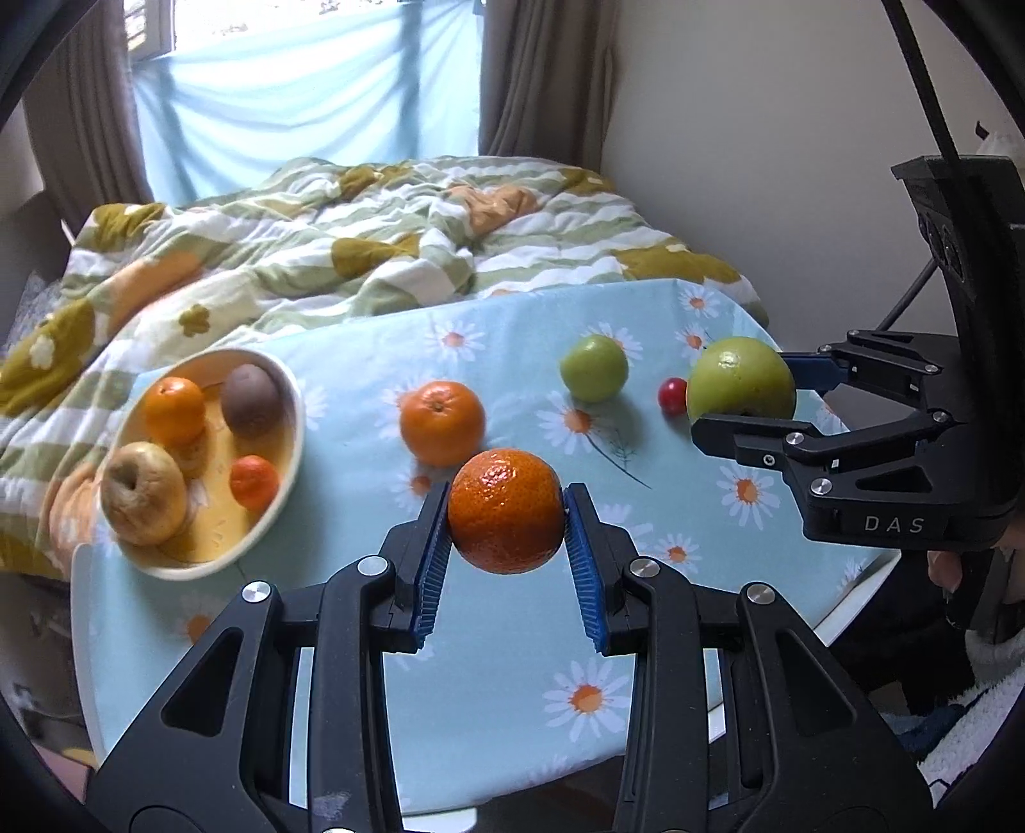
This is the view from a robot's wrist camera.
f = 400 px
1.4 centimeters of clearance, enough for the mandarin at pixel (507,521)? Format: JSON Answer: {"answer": false}
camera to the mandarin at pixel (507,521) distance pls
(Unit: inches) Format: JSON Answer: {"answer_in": 4}
